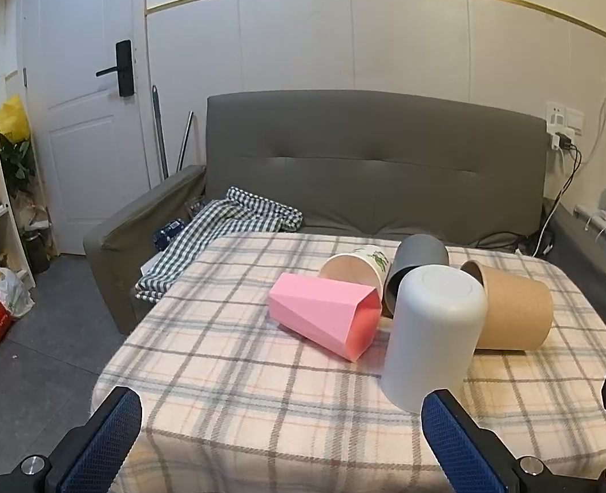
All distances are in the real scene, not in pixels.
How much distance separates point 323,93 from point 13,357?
1.466 meters

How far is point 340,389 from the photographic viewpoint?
271mm

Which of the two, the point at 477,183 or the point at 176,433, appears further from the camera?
the point at 477,183

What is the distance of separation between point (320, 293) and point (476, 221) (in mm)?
900

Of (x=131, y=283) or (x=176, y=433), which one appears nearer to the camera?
(x=176, y=433)

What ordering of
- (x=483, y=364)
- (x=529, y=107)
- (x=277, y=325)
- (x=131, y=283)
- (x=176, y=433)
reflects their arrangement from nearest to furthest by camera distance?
(x=176, y=433)
(x=483, y=364)
(x=277, y=325)
(x=131, y=283)
(x=529, y=107)

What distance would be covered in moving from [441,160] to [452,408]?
3.420 ft

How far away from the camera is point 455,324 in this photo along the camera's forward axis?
0.211 m

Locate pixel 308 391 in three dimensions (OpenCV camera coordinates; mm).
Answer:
(6, 117, 269)

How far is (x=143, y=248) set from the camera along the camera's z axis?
0.925 meters

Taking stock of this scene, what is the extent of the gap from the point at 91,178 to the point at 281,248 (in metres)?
1.415

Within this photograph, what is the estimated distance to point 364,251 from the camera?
1.215 ft

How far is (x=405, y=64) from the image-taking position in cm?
102.5

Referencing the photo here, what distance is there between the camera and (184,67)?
1175 millimetres

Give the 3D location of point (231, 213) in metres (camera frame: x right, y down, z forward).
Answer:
(-0.214, -0.102, 1.040)

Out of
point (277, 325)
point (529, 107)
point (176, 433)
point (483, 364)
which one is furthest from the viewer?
point (529, 107)

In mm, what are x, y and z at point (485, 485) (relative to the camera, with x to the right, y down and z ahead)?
(45, 54, 60)

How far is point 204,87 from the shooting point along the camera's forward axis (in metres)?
1.195

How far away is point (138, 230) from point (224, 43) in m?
0.755

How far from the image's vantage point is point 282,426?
0.235m

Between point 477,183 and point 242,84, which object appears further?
point 242,84

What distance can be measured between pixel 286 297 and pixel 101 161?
1.499 meters

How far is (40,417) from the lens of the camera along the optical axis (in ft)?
2.408
